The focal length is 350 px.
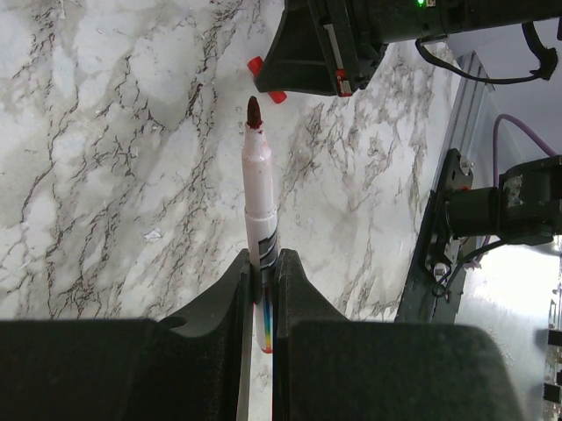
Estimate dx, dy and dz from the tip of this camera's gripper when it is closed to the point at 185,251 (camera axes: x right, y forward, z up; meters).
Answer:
(-0.061, 0.089, -0.007)

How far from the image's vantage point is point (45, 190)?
0.190 metres

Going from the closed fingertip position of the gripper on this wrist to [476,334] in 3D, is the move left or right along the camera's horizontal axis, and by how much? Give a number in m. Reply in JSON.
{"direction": "right", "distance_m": 0.028}

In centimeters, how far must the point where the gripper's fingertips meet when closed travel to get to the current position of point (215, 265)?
11.3

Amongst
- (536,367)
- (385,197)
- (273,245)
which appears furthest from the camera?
(536,367)

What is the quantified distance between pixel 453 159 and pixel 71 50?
1.543ft

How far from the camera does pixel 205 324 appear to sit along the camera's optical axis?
72 millimetres

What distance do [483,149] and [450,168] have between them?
15.2 centimetres

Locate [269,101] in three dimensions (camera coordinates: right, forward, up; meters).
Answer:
(-0.013, 0.297, 0.098)

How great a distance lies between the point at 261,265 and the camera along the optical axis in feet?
0.382

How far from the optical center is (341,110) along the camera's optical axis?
357mm

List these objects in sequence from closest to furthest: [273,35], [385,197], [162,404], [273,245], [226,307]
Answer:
[162,404] → [226,307] → [273,245] → [273,35] → [385,197]

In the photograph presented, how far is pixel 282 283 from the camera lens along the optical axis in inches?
4.06

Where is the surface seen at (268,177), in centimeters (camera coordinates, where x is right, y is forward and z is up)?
(-0.4, 9.5, 1.0)

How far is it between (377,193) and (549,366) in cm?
62.9

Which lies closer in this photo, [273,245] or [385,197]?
[273,245]

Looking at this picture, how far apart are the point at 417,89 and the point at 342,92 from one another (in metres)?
0.286

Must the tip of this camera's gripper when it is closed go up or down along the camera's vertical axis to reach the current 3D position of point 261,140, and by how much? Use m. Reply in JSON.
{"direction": "up", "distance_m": 0.038}

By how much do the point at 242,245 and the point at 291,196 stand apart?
2.59 inches

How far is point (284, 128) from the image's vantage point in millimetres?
305

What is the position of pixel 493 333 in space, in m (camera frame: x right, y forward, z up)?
(0.336, 0.547, -0.190)

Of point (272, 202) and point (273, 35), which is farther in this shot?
point (273, 35)

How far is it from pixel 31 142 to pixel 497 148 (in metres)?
0.689

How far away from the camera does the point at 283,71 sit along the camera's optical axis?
10.52 inches

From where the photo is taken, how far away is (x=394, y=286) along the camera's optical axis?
0.388 meters

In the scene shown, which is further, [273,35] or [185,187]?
[273,35]

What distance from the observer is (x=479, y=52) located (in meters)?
0.580
